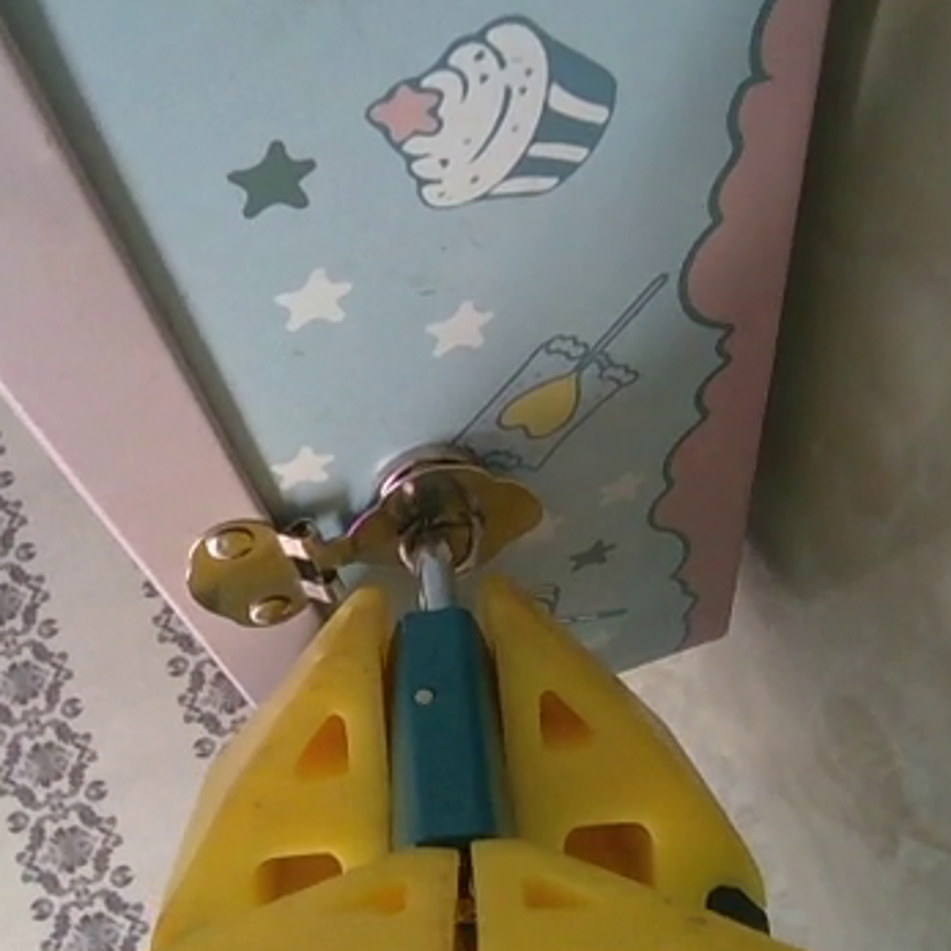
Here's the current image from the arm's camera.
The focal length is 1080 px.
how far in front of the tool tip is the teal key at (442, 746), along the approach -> 0.7 cm.
